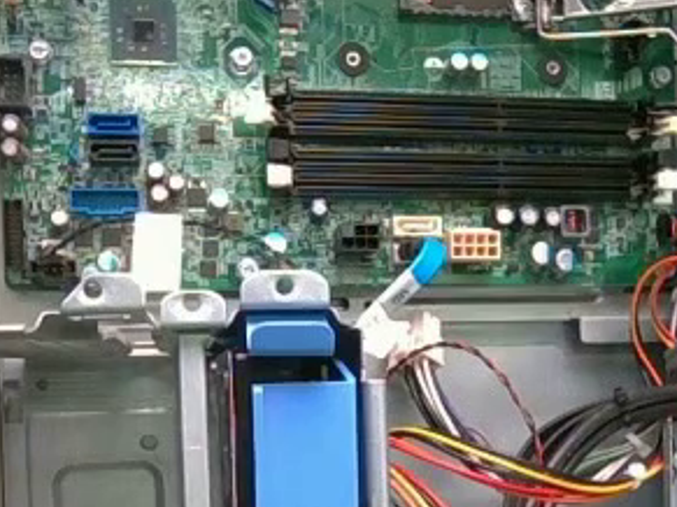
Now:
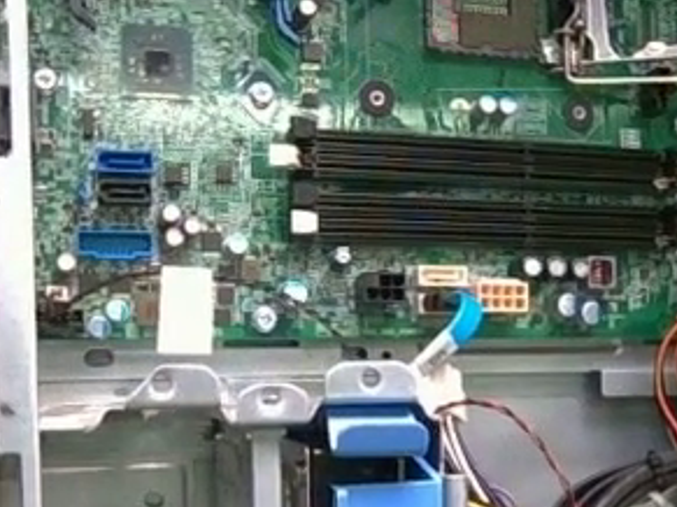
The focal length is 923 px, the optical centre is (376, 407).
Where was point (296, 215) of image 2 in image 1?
[271, 168]
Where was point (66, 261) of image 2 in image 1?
[59, 217]
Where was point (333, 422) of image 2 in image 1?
[250, 325]
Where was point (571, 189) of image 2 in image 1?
[543, 141]
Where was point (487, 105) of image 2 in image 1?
[459, 63]
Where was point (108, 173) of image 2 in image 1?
[98, 135]
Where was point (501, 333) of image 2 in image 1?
[478, 282]
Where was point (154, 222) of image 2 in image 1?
[142, 180]
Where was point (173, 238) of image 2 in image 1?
[158, 193]
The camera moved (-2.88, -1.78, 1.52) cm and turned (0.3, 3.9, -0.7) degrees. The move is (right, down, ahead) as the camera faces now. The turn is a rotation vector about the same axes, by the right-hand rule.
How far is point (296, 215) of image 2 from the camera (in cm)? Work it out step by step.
In image 1: (271, 168)
Lens distortion: small
Corrected for the turn = (271, 168) rotated by (-0.3, -3.9, 0.7) degrees = (210, 169)
Disparity in x = 210 − 296 = -86 px
Pixels from centre = 210 − 376 = -166 px
Depth = (focal length × move right − pixels from centre × move ahead) / disparity = (923 × (-2.88) − (-166) × 1.52) / (-86) = (-2658.24 − (-252.32)) / (-86) = -2405.92 / (-86) = 28.0 cm
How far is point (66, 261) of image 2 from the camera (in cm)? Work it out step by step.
In image 1: (59, 217)
Lens distortion: small
Corrected for the turn = (59, 217) rotated by (-0.3, -3.9, 0.7) degrees = (-10, 213)
Disparity in x = -10 − 66 = -76 px
Pixels from centre = -10 − 376 = -386 px
Depth = (focal length × move right − pixels from centre × move ahead) / disparity = (923 × (-2.88) − (-386) × 1.52) / (-76) = (-2658.24 − (-586.72)) / (-76) = -2071.52 / (-76) = 27.3 cm
